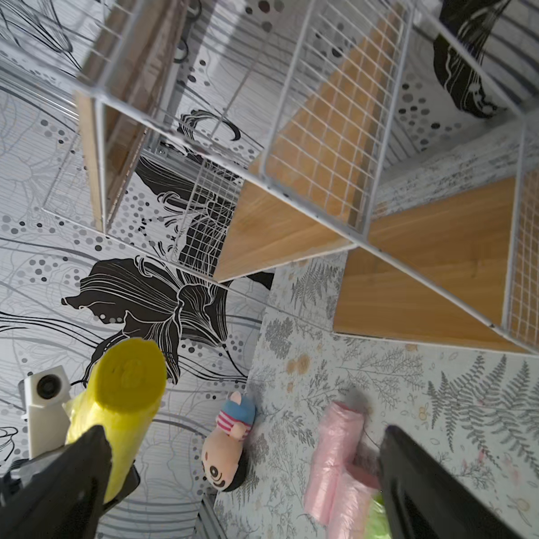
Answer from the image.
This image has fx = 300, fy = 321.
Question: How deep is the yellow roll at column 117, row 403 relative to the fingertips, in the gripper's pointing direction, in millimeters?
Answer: Still 57 mm.

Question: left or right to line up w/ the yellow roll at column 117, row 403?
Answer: I'd say left.

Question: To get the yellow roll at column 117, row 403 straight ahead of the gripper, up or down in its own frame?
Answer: The gripper should go down.

